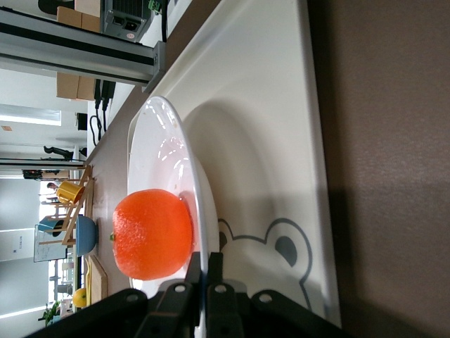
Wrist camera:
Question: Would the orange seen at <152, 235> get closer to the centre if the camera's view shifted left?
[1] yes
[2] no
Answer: [1]

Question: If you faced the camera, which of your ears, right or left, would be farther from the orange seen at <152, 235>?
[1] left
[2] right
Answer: [1]

